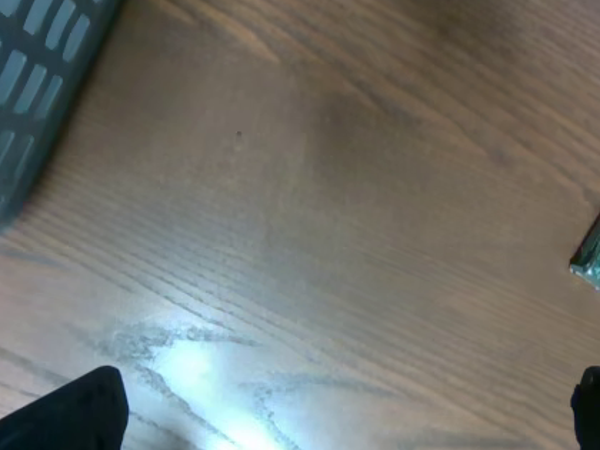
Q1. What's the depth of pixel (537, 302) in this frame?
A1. approximately 33.0cm

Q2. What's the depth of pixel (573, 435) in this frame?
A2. approximately 33.3cm

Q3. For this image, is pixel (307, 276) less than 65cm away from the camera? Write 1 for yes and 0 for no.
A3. 1

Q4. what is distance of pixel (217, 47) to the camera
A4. approximately 31.9cm

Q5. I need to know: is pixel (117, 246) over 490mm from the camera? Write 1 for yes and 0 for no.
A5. 0

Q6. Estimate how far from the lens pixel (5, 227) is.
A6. approximately 31.1cm

